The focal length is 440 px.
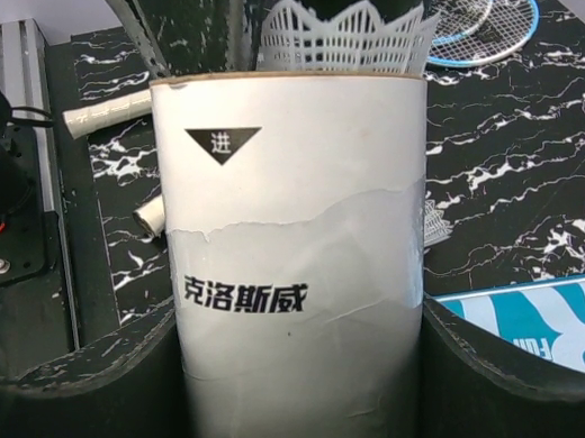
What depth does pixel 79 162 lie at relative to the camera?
500 mm

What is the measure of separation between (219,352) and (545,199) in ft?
1.550

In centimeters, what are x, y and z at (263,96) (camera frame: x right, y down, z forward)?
(-0.5, -2.0, 7.1)

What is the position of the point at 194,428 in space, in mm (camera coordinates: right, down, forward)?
(-23, 49, 102)

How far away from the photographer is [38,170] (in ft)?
1.557

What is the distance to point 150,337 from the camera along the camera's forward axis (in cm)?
9.6

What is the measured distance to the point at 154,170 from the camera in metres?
0.481

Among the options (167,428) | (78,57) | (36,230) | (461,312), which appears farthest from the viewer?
(78,57)

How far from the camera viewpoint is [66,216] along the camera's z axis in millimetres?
465

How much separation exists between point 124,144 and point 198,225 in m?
0.461

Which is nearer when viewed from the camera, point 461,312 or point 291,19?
point 291,19

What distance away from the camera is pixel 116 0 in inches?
3.21

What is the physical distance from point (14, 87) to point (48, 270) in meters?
0.274

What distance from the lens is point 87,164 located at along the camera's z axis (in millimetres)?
496

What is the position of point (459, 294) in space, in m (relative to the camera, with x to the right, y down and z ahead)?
(0.149, 0.068, 0.383)

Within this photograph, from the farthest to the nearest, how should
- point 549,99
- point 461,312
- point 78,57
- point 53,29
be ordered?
point 53,29
point 78,57
point 549,99
point 461,312

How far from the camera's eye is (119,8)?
82 millimetres

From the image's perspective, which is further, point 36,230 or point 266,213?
point 36,230

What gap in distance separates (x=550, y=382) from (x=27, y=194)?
48.3cm

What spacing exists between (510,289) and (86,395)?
0.393 meters

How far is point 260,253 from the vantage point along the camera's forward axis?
7.8cm

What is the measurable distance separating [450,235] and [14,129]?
19.14 inches
